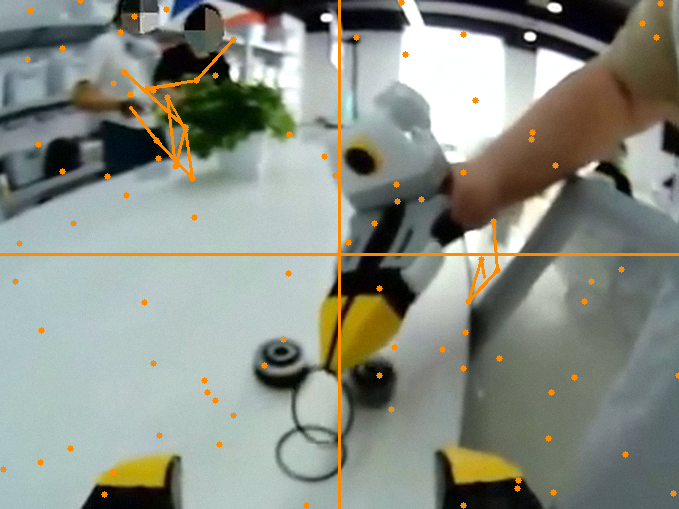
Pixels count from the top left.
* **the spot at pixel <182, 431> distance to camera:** 19.0 cm
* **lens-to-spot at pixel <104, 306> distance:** 31.6 cm
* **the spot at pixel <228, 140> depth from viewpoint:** 81.2 cm
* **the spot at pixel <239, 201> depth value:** 69.5 cm
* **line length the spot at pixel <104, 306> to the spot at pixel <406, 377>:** 33.1 cm
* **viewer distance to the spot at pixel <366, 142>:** 21.3 cm
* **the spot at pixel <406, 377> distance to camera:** 25.9 cm
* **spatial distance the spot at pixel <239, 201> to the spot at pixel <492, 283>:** 53.1 cm
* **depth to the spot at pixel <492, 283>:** 35.7 cm
